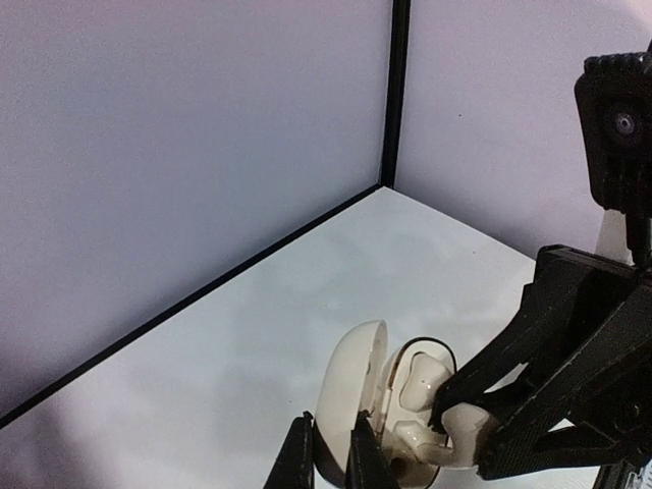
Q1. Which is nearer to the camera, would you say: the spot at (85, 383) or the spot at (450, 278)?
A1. The spot at (85, 383).

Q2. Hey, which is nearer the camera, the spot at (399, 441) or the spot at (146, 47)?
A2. The spot at (399, 441).

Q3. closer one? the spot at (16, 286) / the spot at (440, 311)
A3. The spot at (16, 286).

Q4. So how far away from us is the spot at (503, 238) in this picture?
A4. 30.6 in.

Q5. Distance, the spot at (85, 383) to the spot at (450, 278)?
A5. 26.9 in.

